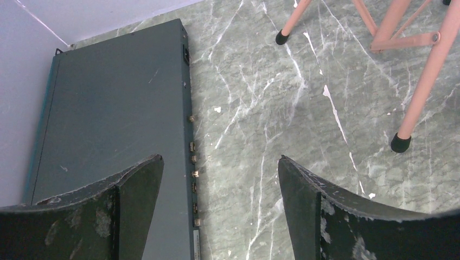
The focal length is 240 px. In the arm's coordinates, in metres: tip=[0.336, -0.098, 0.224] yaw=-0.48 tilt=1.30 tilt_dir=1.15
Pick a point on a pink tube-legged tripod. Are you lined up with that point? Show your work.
Pink tube-legged tripod: at (440, 39)
Where the gripper would land if lowered vertically: (256, 200)
Error right in the image ≈ 0.188 m
Error up in the image ≈ 0.118 m
Image right, in the arm's axes = (cos(yaw), sin(yaw)) = (cos(-0.48), sin(-0.48)) = (0.887, -0.462)
Image up, in the arm's axes = (-sin(yaw), cos(yaw)) = (0.462, 0.887)
Move = error right × image right + error up × image up = 0.188 × (0.887, -0.462) + 0.118 × (0.462, 0.887) = (0.221, 0.018) m
Goal = tip + move = (0.336, -0.098) + (0.221, 0.018) = (0.557, -0.080) m
Distance to move = √(0.221² + 0.018²) = 0.222 m
Lined up (within 0.02 m)? 0.222 ≥ 0.02, so no
